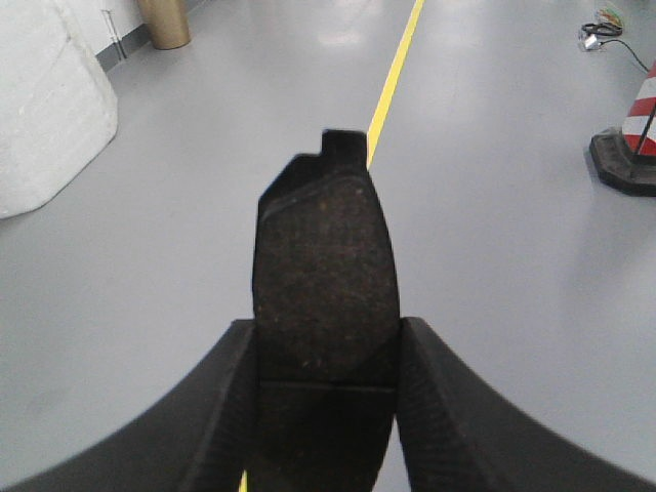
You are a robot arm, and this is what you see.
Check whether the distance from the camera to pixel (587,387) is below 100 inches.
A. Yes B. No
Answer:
A
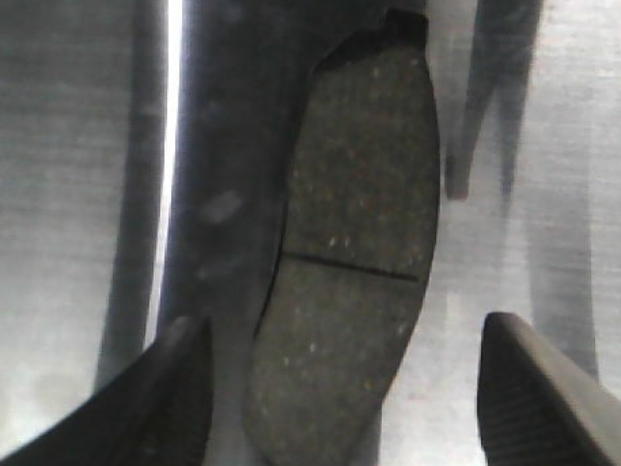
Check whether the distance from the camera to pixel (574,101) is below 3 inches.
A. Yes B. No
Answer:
B
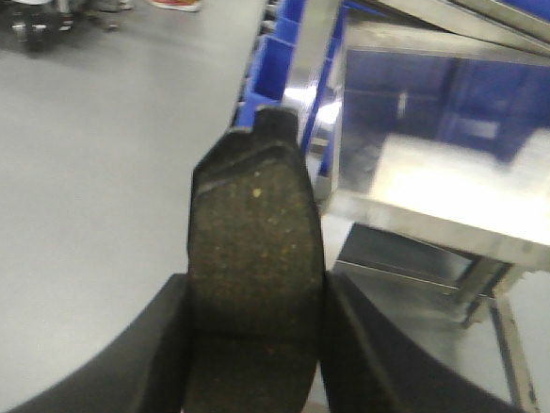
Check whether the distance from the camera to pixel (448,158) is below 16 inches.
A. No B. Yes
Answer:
A
